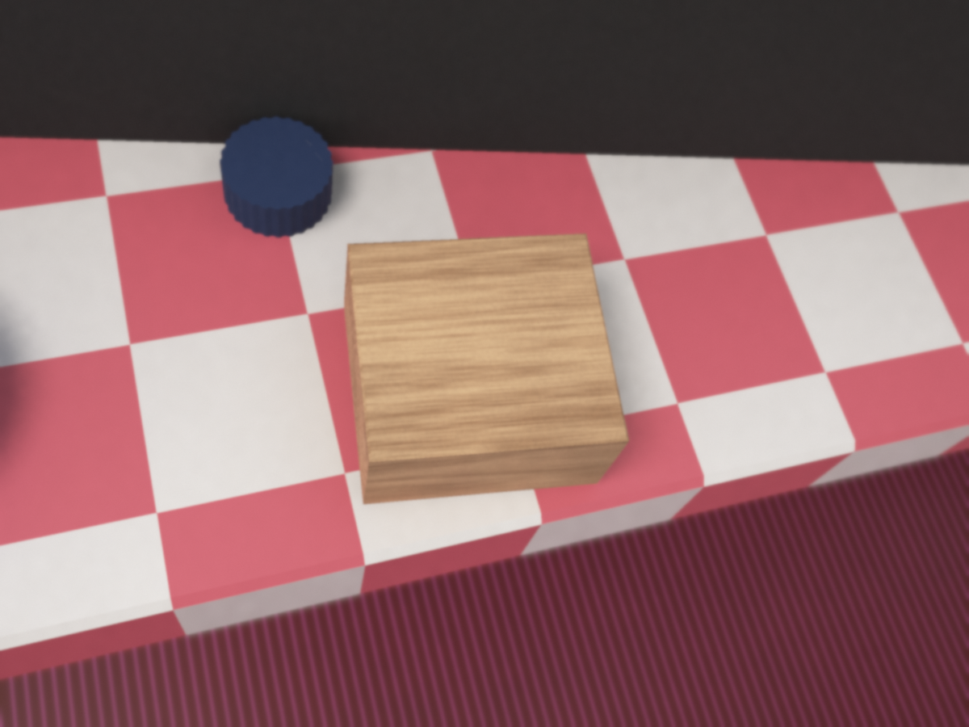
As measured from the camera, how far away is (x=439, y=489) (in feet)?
0.723

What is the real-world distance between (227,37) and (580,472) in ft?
0.385

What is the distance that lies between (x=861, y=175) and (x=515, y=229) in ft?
0.316

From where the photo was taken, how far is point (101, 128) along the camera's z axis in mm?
247

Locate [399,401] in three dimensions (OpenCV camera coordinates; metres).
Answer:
(-0.016, 0.007, 0.205)

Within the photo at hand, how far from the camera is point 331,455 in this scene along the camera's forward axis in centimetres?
22.6

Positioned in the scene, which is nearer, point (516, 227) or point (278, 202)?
point (278, 202)

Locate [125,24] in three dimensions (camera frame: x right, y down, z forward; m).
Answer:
(-0.073, -0.069, 0.218)

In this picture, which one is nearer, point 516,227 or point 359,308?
point 359,308

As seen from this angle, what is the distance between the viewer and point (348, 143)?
0.259 metres

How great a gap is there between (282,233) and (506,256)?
2.25 inches

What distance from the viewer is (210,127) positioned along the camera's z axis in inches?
9.82

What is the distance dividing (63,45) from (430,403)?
0.108m

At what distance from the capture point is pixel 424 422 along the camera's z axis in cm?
20.4

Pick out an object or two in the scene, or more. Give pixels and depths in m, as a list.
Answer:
- cap (277, 177): 0.240 m

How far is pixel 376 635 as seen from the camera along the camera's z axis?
1030 mm

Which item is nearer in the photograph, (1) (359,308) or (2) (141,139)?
(1) (359,308)

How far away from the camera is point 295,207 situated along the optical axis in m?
0.238
